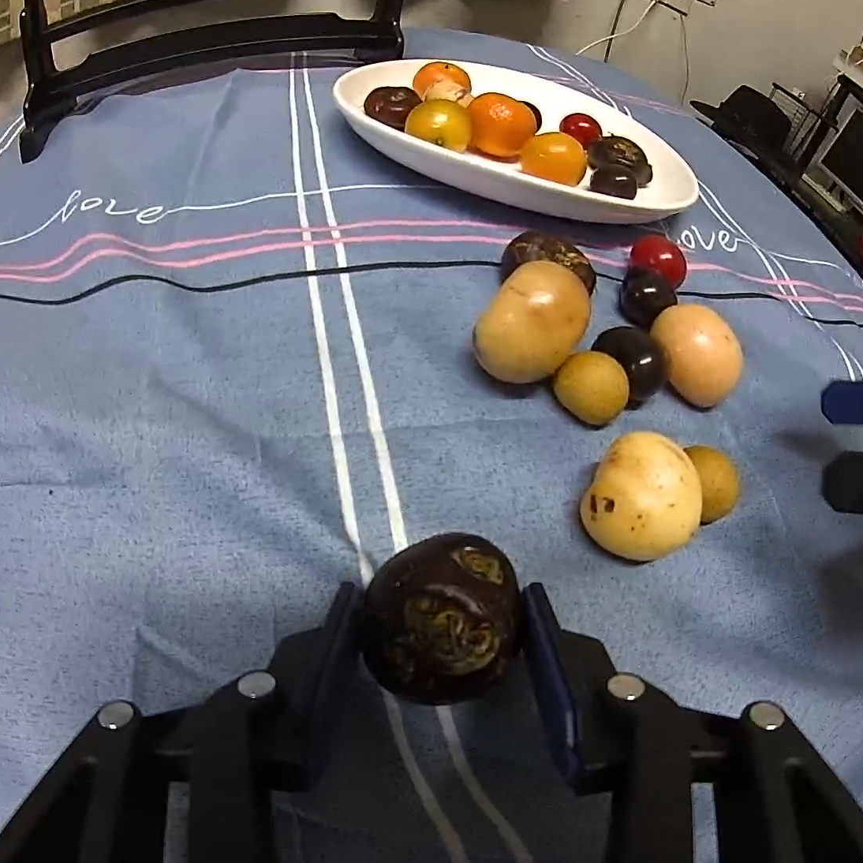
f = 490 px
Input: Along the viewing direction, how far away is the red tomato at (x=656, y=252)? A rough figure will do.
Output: Looks like 210 mm.
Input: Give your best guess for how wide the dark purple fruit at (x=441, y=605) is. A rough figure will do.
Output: 36 mm
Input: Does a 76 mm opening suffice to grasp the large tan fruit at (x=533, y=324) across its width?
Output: yes
